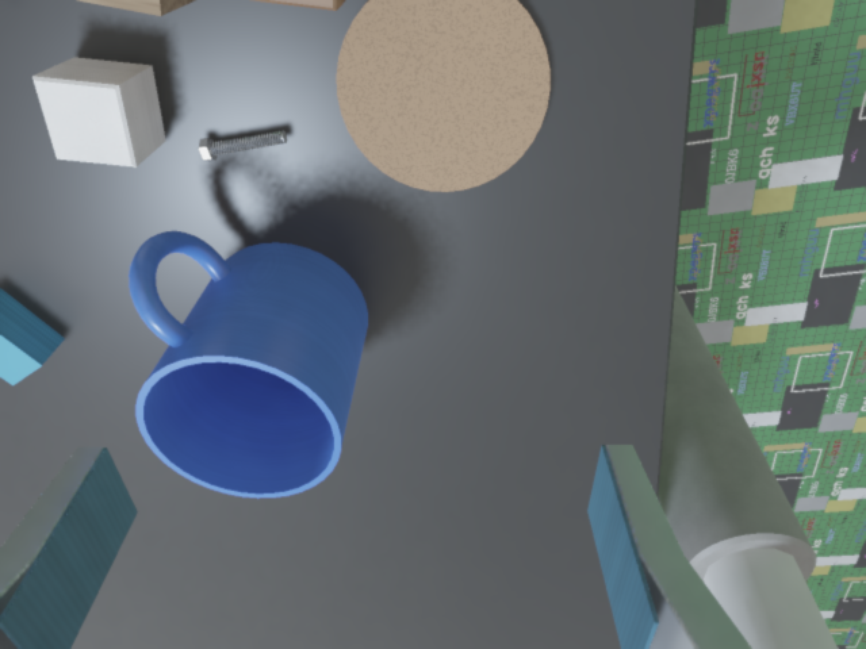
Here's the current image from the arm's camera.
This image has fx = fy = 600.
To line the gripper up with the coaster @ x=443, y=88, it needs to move 1.8 cm to the right.
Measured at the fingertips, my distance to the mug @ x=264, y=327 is 14.8 cm.
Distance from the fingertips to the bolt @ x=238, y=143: 20.2 cm.
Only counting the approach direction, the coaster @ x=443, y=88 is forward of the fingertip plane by 18.7 cm.
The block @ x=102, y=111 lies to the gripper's left.
